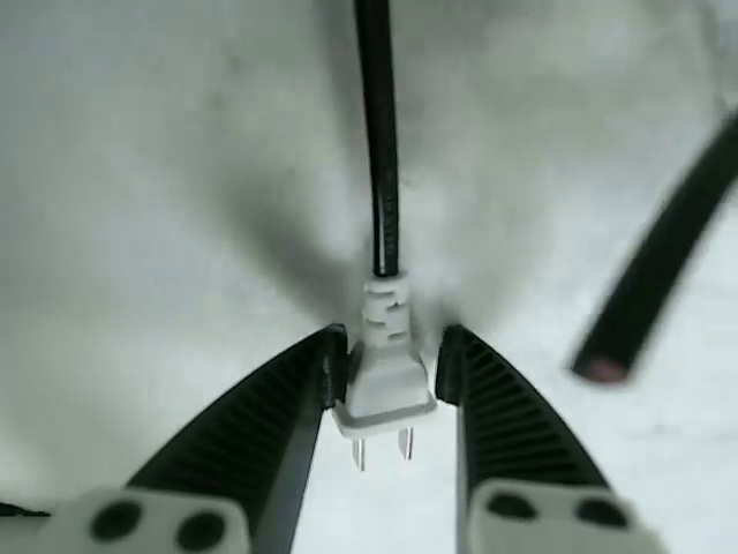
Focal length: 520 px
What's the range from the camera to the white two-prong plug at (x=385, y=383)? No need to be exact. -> about 121 millimetres
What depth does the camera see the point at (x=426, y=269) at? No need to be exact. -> about 112 millimetres
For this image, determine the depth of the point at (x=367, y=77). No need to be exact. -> about 89 millimetres
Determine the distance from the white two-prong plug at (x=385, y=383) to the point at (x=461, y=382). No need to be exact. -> about 21 millimetres
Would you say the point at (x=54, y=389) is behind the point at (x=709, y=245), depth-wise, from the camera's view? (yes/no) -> yes
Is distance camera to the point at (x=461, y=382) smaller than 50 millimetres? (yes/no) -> no
